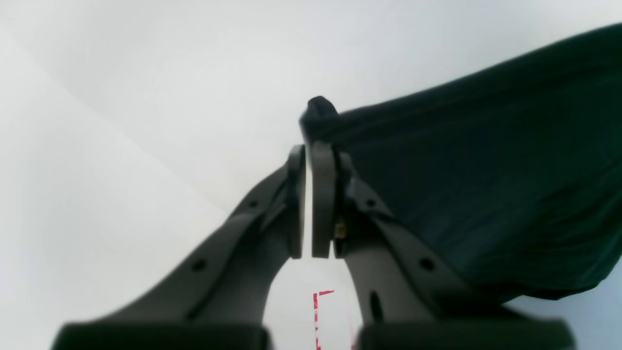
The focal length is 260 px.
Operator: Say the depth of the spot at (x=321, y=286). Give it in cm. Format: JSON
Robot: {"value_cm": 63.0}
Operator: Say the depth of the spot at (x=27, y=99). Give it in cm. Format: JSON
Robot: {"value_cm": 51.4}
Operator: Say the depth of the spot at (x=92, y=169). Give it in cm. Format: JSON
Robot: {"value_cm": 57.9}
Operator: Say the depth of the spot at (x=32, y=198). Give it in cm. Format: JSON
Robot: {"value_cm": 47.8}
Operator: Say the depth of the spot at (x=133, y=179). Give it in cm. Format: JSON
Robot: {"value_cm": 64.7}
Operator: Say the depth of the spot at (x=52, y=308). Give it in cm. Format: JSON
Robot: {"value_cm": 45.9}
